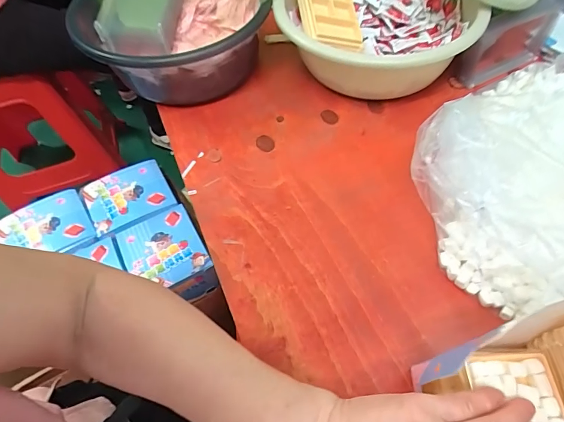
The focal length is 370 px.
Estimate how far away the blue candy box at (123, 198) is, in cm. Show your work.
Opposite edges: (88, 213), (166, 178)
True span ~ 18.0 cm
Span in the image = sqrt((166 - 88)**2 + (213 - 178)**2) = 85 px
Distance from the camera = focal length * true span / span in the image = 370 * 18.0 / 85 = 78.4 cm
